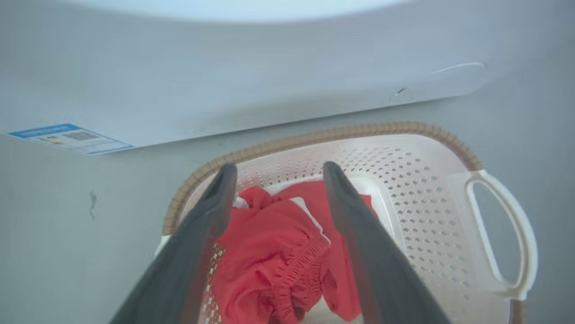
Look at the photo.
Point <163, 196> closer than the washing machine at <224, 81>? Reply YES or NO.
NO
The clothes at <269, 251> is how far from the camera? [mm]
Around 236mm
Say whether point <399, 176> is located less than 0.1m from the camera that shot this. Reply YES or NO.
NO
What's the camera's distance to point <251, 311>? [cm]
Around 22.7cm
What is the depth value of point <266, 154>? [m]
Around 0.222m
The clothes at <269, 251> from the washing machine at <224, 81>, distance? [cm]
Around 17.9cm
